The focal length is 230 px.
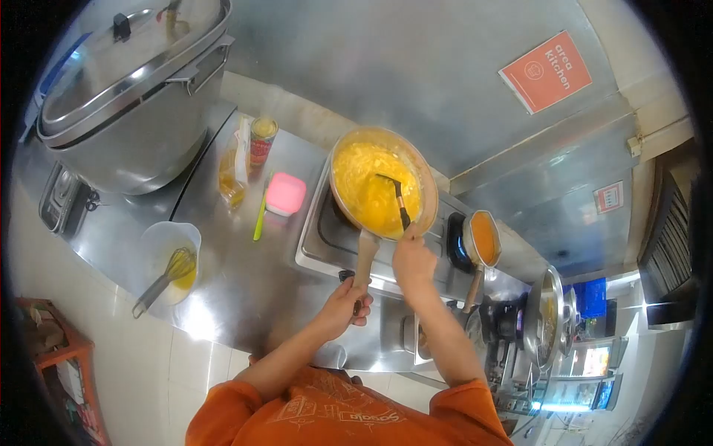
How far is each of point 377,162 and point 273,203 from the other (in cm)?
29.9

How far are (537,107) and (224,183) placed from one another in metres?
0.93

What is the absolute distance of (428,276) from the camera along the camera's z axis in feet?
1.20

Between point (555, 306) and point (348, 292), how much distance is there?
1292mm

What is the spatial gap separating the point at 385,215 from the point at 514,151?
639 mm

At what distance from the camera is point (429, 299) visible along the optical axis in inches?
13.28

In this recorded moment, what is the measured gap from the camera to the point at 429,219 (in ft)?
1.91

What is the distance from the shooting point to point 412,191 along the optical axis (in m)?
0.62

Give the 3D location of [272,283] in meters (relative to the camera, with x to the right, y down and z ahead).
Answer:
(-0.243, 0.157, 0.617)

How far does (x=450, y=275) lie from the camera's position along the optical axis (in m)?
0.71

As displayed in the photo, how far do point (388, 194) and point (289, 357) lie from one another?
0.44 metres

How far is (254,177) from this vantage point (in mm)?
663

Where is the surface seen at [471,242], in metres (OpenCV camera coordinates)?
(0.365, 0.042, 0.661)

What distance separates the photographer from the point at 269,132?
50.3 centimetres

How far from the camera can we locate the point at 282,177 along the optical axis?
58.3 centimetres

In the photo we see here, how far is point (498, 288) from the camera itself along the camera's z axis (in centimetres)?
104.9

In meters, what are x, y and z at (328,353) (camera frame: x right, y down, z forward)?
(-0.082, 0.367, 0.600)
